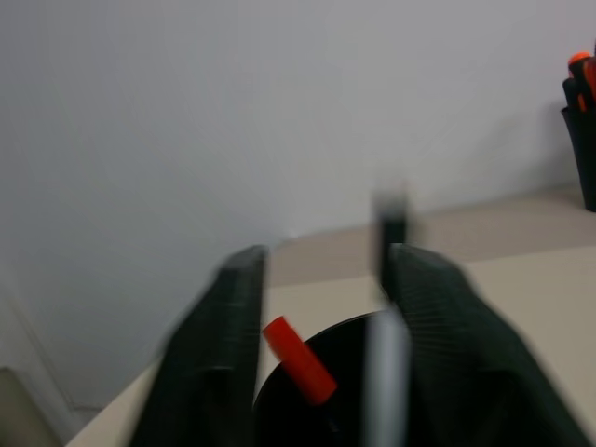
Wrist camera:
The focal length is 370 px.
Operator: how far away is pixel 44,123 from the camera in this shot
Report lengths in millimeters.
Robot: Approximately 837 millimeters.
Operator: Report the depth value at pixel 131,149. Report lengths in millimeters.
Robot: The camera is 787 millimeters from pixel 131,149.
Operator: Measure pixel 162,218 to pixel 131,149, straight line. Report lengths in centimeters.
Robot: Roughly 16.0 centimeters in a straight line.
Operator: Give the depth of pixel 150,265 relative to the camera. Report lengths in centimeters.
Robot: That's 86.8 centimeters.
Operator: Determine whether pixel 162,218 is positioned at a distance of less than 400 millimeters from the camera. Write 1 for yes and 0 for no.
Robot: 0
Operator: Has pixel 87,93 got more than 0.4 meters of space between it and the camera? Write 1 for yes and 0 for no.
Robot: 1
